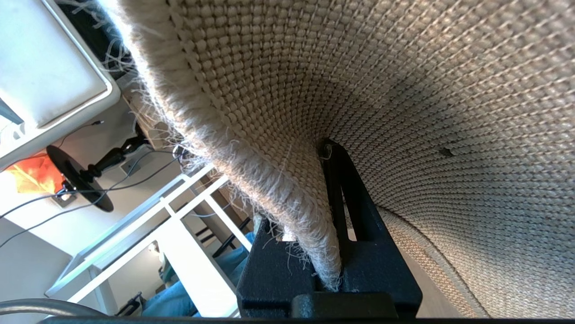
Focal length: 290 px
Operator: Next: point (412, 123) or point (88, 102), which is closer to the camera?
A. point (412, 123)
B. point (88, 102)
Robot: A
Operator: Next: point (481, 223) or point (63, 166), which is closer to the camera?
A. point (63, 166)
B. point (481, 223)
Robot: B
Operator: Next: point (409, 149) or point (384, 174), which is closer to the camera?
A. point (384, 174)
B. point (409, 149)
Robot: B
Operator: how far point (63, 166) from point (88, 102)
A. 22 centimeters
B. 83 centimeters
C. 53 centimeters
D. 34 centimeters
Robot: C
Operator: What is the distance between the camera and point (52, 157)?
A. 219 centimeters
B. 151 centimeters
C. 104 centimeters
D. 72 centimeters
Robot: B
